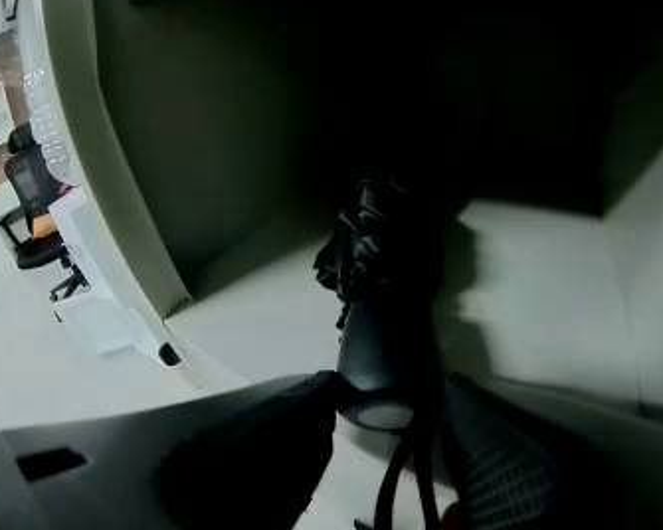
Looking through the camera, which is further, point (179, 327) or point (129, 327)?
point (129, 327)

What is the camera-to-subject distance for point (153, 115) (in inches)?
6.69

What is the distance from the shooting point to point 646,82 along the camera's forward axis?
108 millimetres

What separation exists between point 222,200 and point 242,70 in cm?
10.5

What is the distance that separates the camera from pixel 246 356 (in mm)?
160

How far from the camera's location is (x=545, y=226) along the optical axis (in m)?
0.210

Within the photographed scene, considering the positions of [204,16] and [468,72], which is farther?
[468,72]

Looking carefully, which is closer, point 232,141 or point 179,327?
point 179,327

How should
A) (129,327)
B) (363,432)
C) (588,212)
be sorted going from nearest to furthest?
1. (363,432)
2. (588,212)
3. (129,327)

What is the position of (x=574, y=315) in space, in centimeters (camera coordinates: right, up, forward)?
(13.7, -3.3, 13.7)

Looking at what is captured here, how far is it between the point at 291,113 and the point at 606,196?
0.303 m

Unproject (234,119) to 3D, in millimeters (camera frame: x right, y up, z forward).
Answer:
(-79, 112, 218)

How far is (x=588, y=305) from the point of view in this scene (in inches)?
5.48

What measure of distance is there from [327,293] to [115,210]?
0.131 meters

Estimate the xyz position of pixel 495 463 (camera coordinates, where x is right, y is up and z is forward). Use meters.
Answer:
(0.039, -0.052, 0.062)

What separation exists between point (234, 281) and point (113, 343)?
1.764 meters

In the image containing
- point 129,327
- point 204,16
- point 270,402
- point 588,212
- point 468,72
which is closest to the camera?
point 270,402

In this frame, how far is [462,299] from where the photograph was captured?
0.551ft

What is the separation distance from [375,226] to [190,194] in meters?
0.152

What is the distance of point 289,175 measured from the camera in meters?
0.285

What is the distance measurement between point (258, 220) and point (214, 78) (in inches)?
4.91

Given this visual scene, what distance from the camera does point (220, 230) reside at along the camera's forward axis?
24.2 centimetres

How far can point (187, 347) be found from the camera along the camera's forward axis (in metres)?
0.190
